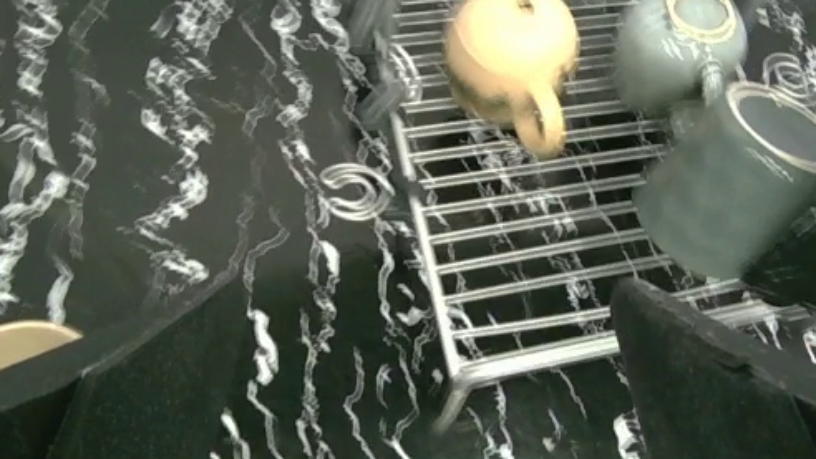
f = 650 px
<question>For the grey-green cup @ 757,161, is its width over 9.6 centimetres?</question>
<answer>no</answer>
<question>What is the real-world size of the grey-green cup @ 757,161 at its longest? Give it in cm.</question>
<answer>Probably 11.5 centimetres.</answer>
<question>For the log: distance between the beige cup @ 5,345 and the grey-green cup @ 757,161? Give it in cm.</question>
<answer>Roughly 39.9 centimetres in a straight line.</answer>
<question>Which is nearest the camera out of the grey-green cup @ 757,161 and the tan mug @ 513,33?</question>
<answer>The grey-green cup is the nearer one.</answer>
